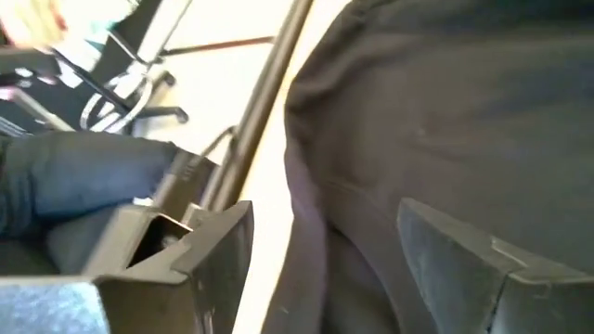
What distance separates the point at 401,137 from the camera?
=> 19.1 cm
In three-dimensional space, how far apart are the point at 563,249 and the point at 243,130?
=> 20.1 cm
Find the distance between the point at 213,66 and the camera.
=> 181.4 cm
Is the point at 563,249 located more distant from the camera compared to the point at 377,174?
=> no
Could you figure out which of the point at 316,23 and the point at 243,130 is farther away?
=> the point at 316,23
